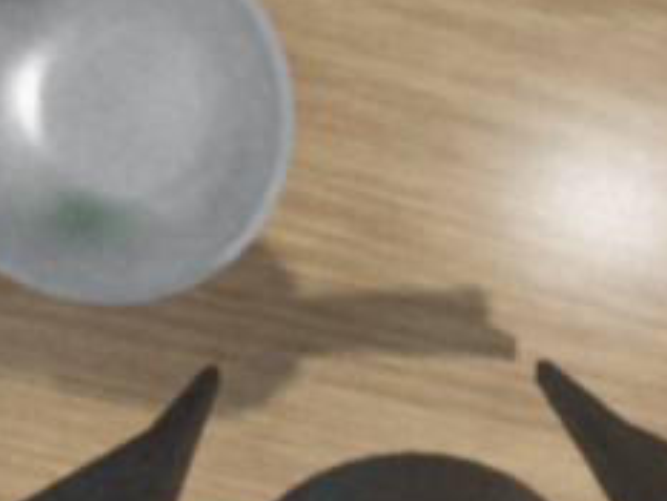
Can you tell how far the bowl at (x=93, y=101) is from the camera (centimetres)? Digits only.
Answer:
15
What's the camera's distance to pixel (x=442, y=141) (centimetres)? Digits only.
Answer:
16
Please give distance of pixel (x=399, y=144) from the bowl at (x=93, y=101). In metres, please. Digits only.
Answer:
0.09
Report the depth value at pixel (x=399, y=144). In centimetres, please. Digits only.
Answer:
16
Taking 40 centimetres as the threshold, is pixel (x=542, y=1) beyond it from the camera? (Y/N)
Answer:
N
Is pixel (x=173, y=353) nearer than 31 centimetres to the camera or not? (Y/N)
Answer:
Y
